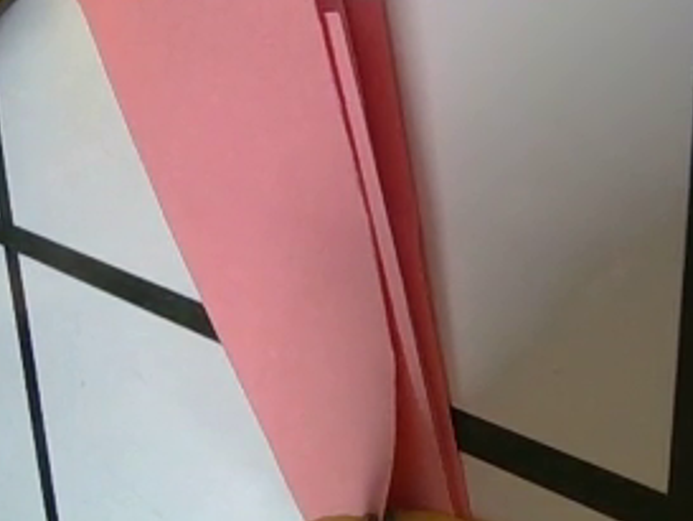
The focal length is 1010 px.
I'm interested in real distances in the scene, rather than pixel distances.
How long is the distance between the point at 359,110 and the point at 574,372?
2.6 cm

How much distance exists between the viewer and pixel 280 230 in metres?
0.093

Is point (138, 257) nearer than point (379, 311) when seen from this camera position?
No

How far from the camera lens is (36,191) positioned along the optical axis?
130 mm

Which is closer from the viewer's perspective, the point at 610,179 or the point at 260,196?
the point at 610,179

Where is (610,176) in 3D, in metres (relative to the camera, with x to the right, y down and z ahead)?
(0.018, -0.006, 0.069)

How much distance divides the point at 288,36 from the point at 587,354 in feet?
0.117

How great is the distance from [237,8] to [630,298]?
4.2cm

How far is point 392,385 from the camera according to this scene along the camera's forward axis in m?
0.088

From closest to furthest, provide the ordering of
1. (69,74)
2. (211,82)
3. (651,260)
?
(651,260)
(211,82)
(69,74)

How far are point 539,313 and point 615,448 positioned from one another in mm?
11

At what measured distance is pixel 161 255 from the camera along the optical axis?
0.113 metres

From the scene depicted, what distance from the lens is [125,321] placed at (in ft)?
0.403

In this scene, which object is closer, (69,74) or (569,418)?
(569,418)

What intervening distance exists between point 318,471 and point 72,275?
0.155 feet

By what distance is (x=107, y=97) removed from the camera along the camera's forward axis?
0.365 ft

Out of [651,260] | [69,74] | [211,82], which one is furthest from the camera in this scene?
[69,74]

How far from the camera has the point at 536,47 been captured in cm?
7.0

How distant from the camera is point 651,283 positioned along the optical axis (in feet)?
0.227

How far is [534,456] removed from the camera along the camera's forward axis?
0.082 meters

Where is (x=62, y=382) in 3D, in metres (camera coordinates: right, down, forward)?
(-0.039, 0.017, 0.140)

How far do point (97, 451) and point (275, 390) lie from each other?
1.84 inches

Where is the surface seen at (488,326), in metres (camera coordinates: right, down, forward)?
(0.011, 0.005, 0.081)
